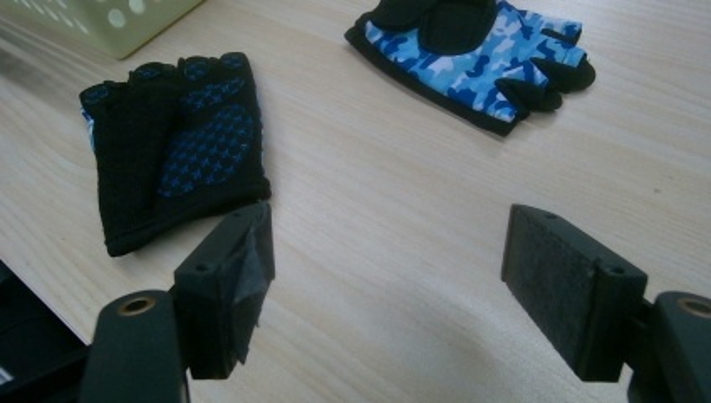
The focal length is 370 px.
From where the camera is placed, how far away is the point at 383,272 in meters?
0.141

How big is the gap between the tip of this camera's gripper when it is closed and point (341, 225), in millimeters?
43

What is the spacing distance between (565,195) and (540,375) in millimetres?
73

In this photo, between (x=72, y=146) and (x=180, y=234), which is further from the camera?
(x=72, y=146)

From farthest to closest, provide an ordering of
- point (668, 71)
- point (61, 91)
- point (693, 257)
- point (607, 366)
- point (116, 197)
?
1. point (61, 91)
2. point (668, 71)
3. point (116, 197)
4. point (693, 257)
5. point (607, 366)

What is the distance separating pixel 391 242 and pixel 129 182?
4.65 inches

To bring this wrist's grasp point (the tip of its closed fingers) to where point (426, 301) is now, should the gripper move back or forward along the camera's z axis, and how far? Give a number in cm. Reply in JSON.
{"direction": "forward", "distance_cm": 2.2}

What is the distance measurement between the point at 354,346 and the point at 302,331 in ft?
0.064

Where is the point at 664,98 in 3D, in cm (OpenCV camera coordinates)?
(14.9, -5.0, 17.4)

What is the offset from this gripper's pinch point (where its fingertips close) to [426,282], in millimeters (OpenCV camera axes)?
(18, 24, 25)

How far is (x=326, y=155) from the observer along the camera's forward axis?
173mm

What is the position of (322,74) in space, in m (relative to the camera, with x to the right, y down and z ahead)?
(-0.018, -0.071, 0.204)

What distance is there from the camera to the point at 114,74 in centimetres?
21.9

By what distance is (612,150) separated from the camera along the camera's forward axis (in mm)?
162

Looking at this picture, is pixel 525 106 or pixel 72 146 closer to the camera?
pixel 525 106

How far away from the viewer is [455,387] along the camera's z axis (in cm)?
11.9

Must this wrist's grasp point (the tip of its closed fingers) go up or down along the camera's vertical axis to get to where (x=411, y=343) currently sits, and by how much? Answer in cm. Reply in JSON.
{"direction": "down", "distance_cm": 4.3}

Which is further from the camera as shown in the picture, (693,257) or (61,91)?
(61,91)

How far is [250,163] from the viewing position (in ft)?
0.534

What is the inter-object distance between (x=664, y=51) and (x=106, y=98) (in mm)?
293

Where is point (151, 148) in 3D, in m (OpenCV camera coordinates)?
(-0.095, -0.025, 0.170)

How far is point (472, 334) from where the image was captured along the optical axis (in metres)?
0.127

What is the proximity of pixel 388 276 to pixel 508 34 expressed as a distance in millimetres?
138

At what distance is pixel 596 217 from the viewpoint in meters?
0.146

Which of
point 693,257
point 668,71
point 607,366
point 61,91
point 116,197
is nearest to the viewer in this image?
point 607,366

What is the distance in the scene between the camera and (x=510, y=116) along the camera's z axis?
16.2 cm

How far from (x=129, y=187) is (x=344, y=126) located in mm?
101
